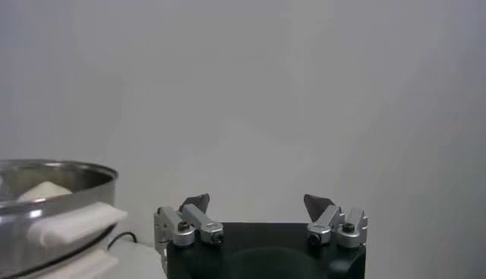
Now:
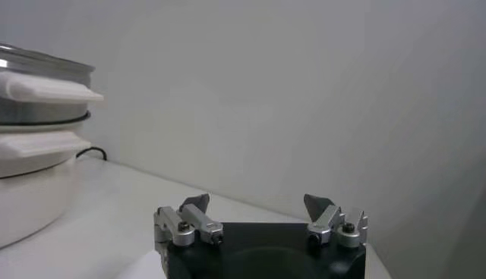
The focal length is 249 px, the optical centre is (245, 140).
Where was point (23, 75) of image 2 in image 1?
[54, 218]
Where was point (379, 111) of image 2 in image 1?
[403, 161]
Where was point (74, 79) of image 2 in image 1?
[99, 198]
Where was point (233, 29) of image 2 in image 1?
[240, 102]
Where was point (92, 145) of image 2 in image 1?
[124, 229]
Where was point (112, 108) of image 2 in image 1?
[137, 190]
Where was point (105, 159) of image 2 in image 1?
[135, 241]
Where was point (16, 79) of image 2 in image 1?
[49, 227]
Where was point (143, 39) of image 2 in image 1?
[159, 123]
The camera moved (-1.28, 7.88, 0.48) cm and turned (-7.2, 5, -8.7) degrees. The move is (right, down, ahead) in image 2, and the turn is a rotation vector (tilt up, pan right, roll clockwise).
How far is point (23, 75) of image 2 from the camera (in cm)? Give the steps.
In image 1: (54, 218)
Lens distortion: small
Corrected for the turn = (54, 218) rotated by (7.2, -5, 8.7) degrees = (14, 157)
Shift in y = 157 - 75 = 82 px
Pixels from centre = 157 - 140 = 17 px
Depth = (focal length * move down - pixels from centre * move ahead) / shift = (249 * 7.88 - 17 * 0.48) / 82 = (1962.12 - 8.16) / 82 = 1953.96 / 82 = 23.8 cm
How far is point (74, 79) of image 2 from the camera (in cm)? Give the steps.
In image 1: (99, 198)
Lens distortion: small
Corrected for the turn = (99, 198) rotated by (7.2, -5, 8.7) degrees = (66, 143)
Shift in y = 143 - 79 = 64 px
Pixels from centre = 143 - 140 = 3 px
Depth = (focal length * move down - pixels from centre * move ahead) / shift = (249 * 7.88 - 3 * 0.48) / 64 = (1962.12 - 1.44) / 64 = 1960.68 / 64 = 30.6 cm
